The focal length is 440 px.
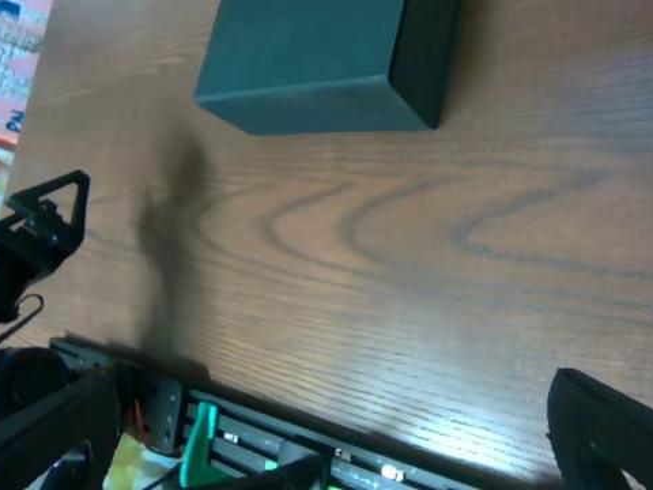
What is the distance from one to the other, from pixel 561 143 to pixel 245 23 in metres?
0.269

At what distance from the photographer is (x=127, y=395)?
0.460 m

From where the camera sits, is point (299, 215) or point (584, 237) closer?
point (584, 237)

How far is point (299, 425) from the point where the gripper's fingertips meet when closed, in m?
0.291

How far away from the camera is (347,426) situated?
351mm

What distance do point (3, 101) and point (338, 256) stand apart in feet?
3.635

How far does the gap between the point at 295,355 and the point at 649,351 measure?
0.845 ft

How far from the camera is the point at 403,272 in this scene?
0.348 m

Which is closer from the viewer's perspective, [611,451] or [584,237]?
[611,451]

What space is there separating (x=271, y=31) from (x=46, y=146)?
0.619 metres

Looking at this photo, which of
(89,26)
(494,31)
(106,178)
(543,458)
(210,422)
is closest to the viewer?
(543,458)

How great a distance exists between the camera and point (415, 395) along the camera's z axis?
1.064 ft

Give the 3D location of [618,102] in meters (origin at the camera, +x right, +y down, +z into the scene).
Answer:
(0.189, -0.092, 0.284)

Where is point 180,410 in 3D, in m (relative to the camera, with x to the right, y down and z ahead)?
(-0.142, 0.161, 0.428)

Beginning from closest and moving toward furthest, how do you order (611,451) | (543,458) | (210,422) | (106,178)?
(611,451) → (543,458) → (210,422) → (106,178)

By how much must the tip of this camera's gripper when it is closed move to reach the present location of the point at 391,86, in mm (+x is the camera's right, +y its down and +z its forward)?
(42, -137, 191)

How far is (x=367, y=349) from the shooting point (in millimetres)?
353

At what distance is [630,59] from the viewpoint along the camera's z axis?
28.4 centimetres

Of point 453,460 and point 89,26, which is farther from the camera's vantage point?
point 89,26

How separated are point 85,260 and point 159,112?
23.8 centimetres

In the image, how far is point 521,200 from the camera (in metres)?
0.307

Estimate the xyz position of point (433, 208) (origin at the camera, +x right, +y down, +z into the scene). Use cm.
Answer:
(8.3, -2.8, 34.3)

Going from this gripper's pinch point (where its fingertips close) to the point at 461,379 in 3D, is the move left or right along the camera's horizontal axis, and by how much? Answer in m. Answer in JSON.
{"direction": "right", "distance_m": 0.095}

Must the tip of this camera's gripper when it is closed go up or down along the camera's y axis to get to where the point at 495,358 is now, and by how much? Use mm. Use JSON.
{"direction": "down", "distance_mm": 42}

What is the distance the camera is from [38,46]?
3.569 feet

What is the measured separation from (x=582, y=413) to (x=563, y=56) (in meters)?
0.305

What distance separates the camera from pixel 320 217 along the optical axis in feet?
1.323
